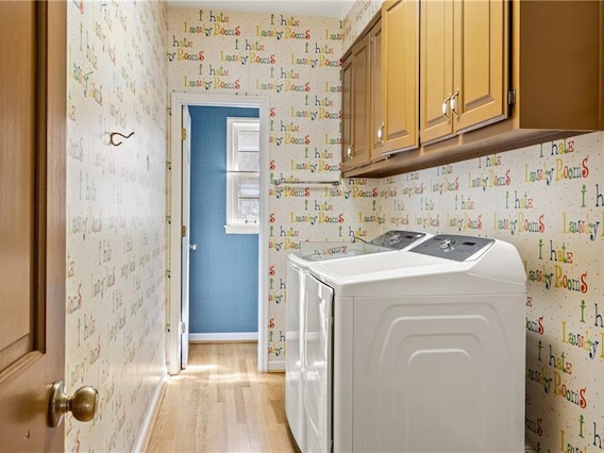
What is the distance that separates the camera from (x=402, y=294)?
1727 mm

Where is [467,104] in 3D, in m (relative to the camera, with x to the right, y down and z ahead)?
(0.56, -0.41, 1.80)

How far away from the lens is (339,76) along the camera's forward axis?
158 inches

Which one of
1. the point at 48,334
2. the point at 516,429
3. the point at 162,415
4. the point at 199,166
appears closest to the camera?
the point at 48,334

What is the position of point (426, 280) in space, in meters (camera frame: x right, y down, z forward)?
(0.41, 0.18, 1.74)

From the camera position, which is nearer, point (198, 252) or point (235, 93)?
point (235, 93)

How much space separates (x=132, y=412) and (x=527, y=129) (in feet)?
6.48

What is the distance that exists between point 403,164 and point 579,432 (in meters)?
1.48

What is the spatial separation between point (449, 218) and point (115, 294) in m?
1.60

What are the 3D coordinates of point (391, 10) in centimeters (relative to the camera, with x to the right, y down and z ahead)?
(43, -105, 256)

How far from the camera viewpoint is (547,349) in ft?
6.00

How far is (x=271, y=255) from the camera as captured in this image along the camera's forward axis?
3944 millimetres

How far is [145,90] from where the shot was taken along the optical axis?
107 inches

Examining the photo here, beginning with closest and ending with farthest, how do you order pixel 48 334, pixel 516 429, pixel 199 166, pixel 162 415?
1. pixel 48 334
2. pixel 516 429
3. pixel 162 415
4. pixel 199 166

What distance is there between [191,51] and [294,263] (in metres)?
2.02

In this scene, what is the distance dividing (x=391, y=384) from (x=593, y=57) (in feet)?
3.78

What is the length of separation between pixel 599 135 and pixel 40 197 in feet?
4.87

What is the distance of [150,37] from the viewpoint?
292 cm

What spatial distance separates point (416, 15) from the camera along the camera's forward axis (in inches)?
88.8

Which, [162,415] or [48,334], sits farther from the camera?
[162,415]

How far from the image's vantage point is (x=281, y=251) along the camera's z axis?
3.96 metres

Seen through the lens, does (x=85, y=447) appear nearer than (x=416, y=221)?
Yes

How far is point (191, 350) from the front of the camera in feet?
15.0
